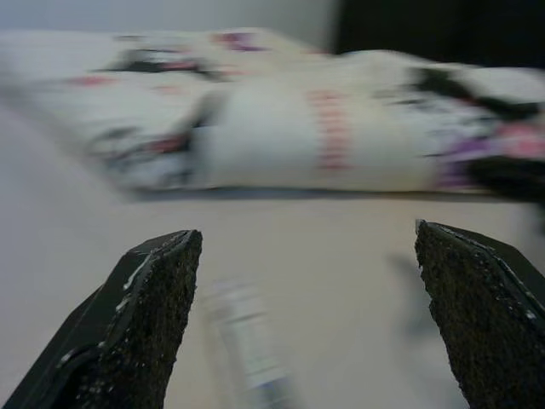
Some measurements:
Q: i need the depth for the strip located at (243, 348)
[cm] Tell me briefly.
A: Its depth is about 24.0 cm.
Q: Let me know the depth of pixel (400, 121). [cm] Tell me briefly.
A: It's roughly 40.4 cm from the lens.
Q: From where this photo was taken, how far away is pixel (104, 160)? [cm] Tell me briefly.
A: Roughly 39.9 cm.
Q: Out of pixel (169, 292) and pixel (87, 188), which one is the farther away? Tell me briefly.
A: Pixel (87, 188), I'd say.
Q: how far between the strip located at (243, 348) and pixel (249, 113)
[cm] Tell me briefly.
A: 22.9 cm or so.
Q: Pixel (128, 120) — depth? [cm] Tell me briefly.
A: Approximately 41.0 cm.
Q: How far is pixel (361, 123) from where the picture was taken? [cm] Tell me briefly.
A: Looks like 38.9 cm.
